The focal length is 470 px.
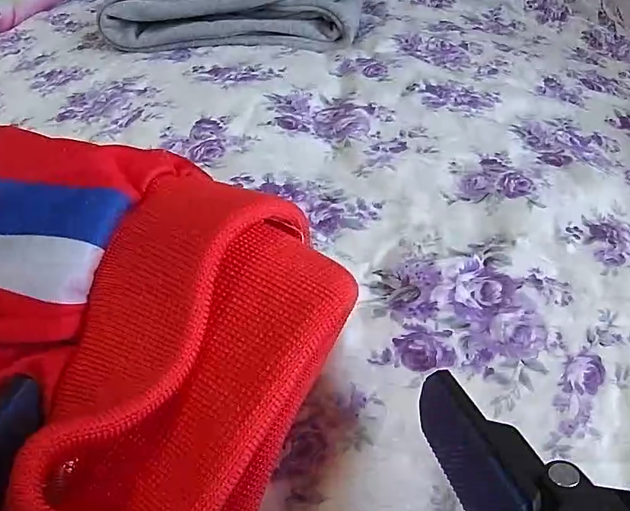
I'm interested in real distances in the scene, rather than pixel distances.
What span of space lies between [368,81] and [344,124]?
0.069 metres

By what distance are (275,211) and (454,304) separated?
0.271 feet

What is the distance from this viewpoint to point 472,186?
22.4 cm

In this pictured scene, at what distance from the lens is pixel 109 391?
0.093 m

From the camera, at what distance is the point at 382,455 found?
0.126m

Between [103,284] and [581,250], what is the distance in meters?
0.192

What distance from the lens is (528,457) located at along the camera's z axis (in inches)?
3.06

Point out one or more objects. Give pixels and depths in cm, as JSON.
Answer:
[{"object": "ribbed red waistband", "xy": [187, 382], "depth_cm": 9.9}]

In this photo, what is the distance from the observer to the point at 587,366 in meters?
0.144

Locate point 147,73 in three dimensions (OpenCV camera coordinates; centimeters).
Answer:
(-12.5, -14.1, 32.5)

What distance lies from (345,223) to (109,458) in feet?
0.459

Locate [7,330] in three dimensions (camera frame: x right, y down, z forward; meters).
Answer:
(-0.077, 0.020, 0.099)

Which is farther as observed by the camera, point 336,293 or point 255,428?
point 336,293

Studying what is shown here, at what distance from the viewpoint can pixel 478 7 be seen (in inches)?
19.11

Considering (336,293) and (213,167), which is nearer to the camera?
(336,293)

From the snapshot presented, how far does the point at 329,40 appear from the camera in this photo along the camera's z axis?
0.373m

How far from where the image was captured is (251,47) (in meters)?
0.363

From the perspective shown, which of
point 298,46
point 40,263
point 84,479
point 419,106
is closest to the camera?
point 84,479
